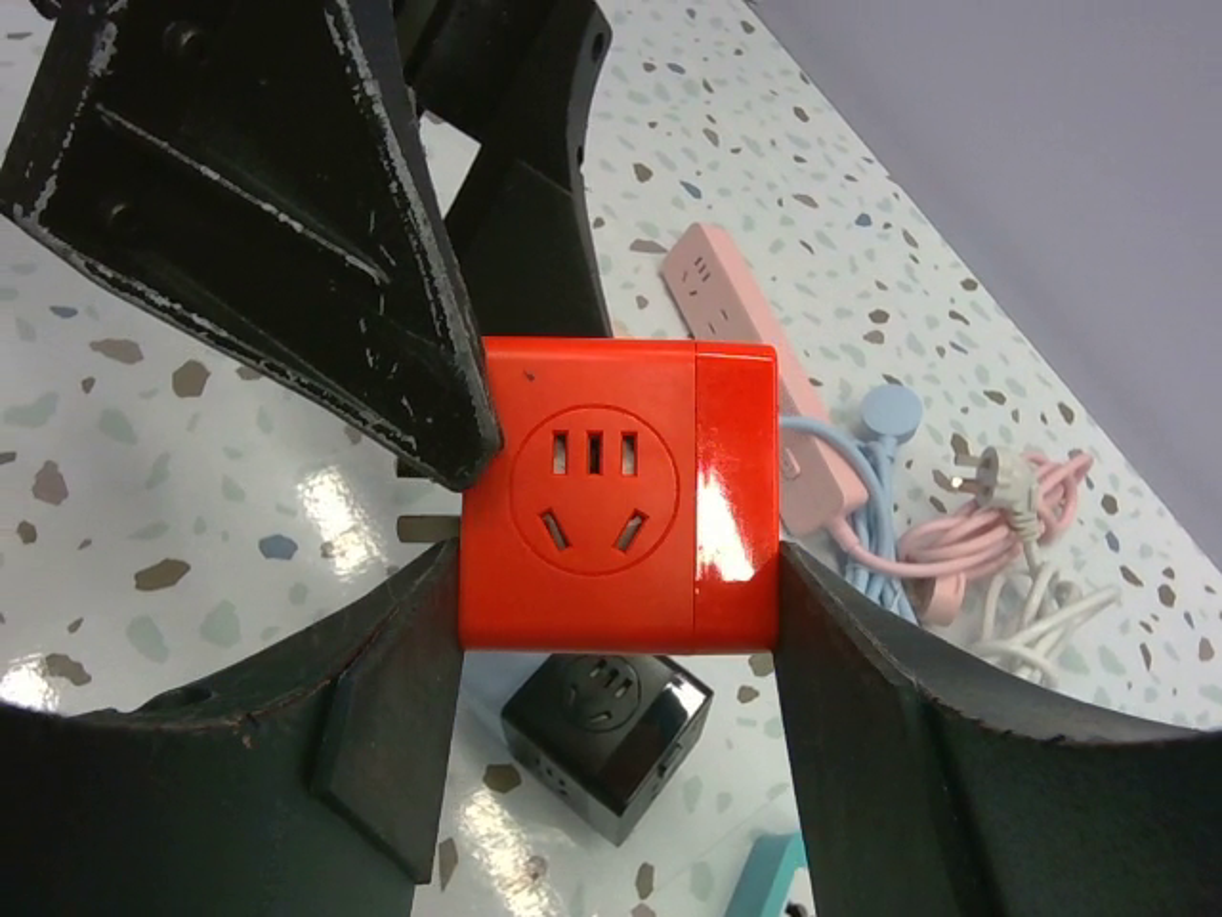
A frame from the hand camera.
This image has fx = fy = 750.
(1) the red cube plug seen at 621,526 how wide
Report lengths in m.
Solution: My estimate is 0.057 m.
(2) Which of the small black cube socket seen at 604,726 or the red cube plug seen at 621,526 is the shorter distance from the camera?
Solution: The red cube plug is closest.
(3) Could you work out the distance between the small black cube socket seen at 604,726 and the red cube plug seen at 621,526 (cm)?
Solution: The distance is about 16.3 cm.
